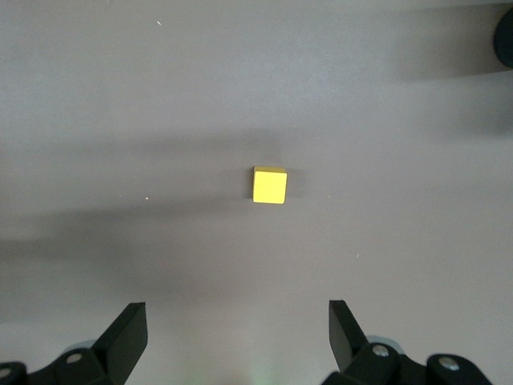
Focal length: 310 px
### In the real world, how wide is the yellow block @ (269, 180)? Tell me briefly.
The width of the yellow block @ (269, 180) is 50 millimeters.

